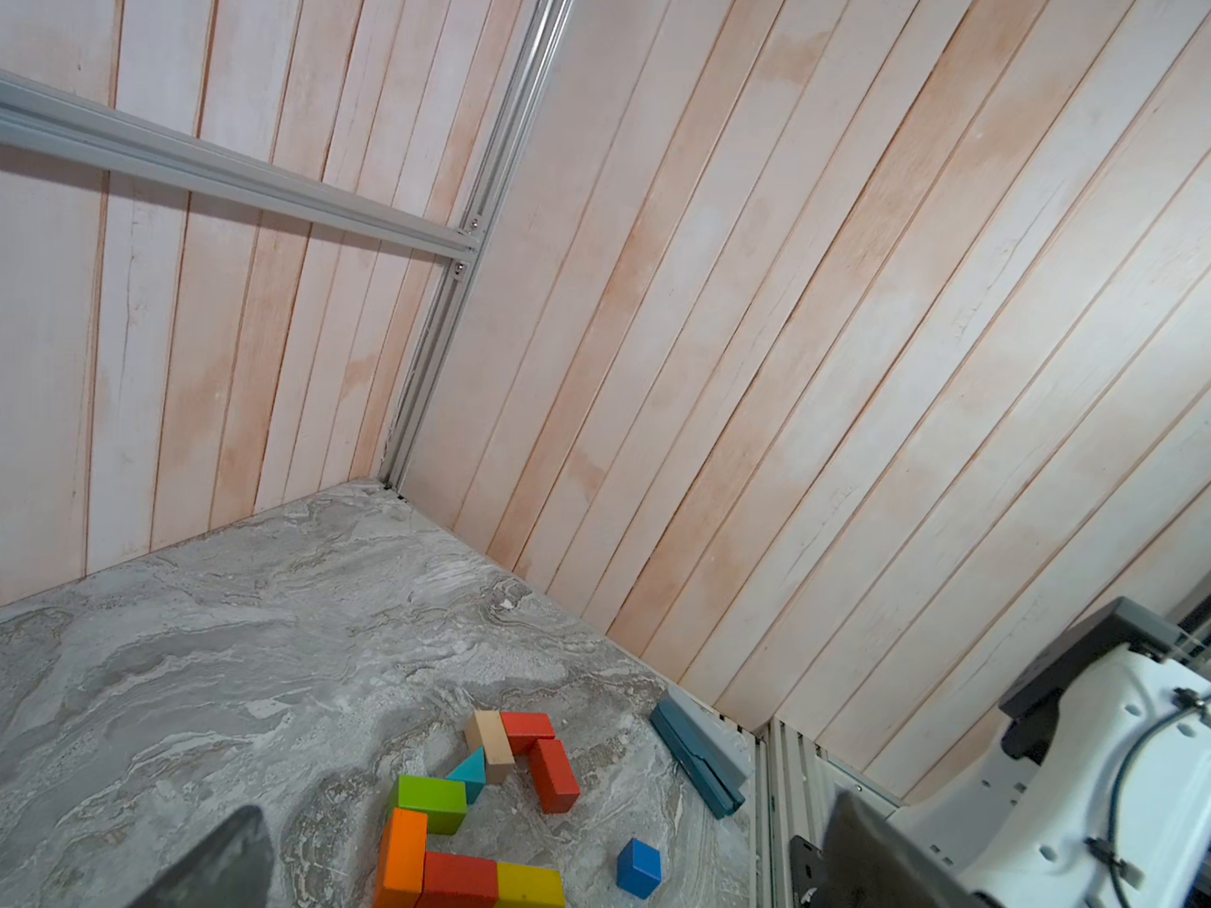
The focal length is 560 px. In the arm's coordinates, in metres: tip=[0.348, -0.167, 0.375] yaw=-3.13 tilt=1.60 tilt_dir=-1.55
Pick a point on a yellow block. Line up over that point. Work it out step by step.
Yellow block: pixel (531, 902)
Going straight down, the gripper lands: below the picture
Error right in the picture ≈ 0.124 m
Error up in the picture ≈ 0.209 m
Picture right, in the arm's axes = (cos(yaw), sin(yaw)) = (cos(-3.13), sin(-3.13)) = (-1.000, -0.012)
Picture up, in the arm's axes = (-sin(yaw), cos(yaw)) = (0.012, -1.000)
Move = error right × picture right + error up × picture up = 0.124 × (-1.000, -0.012) + 0.209 × (0.012, -1.000) = (-0.121, -0.210) m
Target = tip + move = (0.348, -0.167) + (-0.121, -0.210) = (0.227, -0.377) m
Length of the move = √((-0.121)² + (-0.210)²) = 0.242 m
Lined up already (within 0.02 m)? 0.242 ≥ 0.02, so no
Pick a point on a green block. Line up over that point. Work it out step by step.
Green block: pixel (425, 795)
Going straight down, the gripper lands: below the picture
Error right in the picture ≈ 0.025 m
Error up in the picture ≈ 0.264 m
Picture right, in the arm's axes = (cos(yaw), sin(yaw)) = (cos(-3.13), sin(-3.13)) = (-1.000, -0.012)
Picture up, in the arm's axes = (-sin(yaw), cos(yaw)) = (0.012, -1.000)
Move = error right × picture right + error up × picture up = 0.025 × (-1.000, -0.012) + 0.264 × (0.012, -1.000) = (-0.022, -0.264) m
Target = tip + move = (0.348, -0.167) + (-0.022, -0.264) = (0.326, -0.431) m
Length of the move = √((-0.022)² + (-0.264)²) = 0.265 m
Lined up already (within 0.02 m)? 0.265 ≥ 0.02, so no
